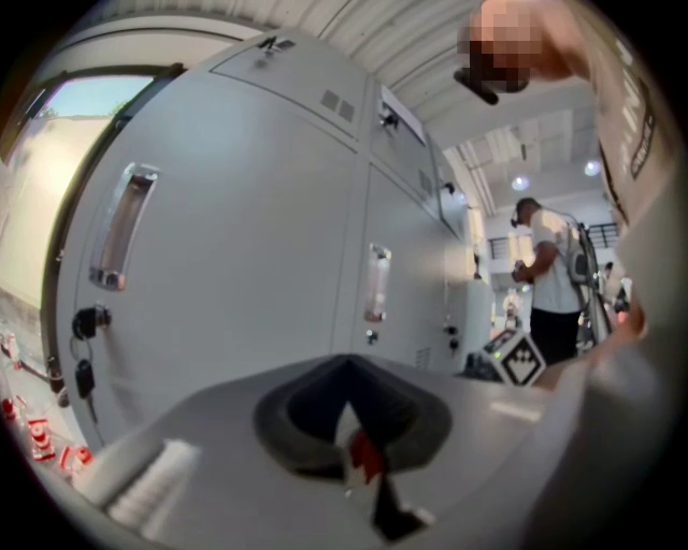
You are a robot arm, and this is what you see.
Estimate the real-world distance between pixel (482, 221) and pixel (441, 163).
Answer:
685.2cm
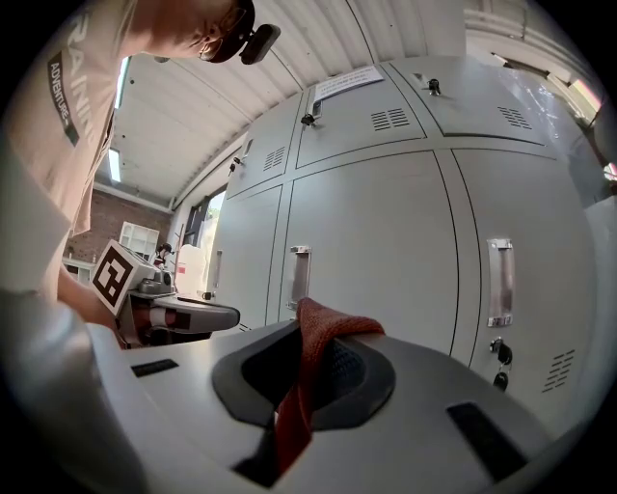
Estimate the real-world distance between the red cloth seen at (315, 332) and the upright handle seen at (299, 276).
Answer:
15.7cm
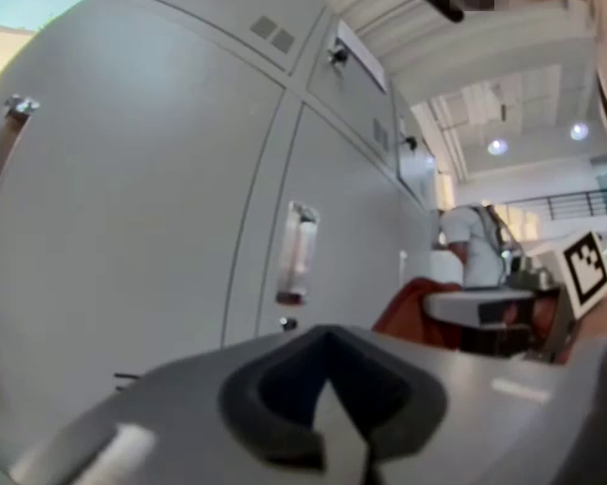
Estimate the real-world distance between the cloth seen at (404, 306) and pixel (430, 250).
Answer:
52.4cm
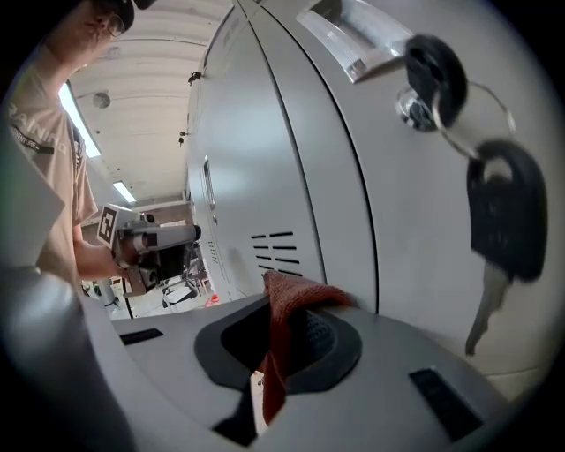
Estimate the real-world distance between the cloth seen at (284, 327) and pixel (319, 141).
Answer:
12.0cm
